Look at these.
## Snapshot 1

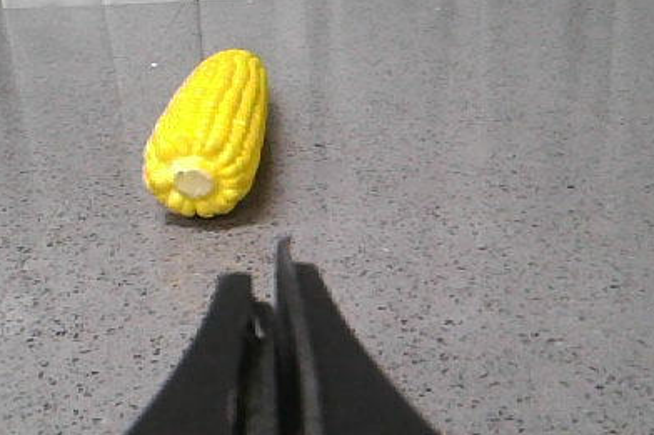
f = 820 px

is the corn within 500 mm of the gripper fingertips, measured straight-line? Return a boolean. true
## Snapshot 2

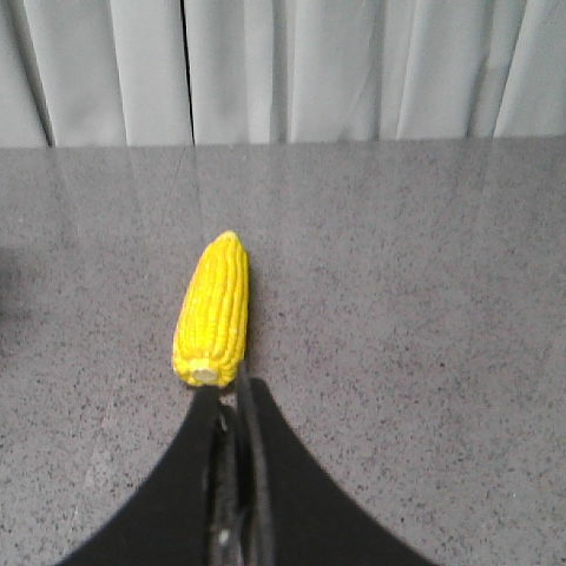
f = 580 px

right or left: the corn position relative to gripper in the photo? left
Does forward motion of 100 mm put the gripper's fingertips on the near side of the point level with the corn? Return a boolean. true
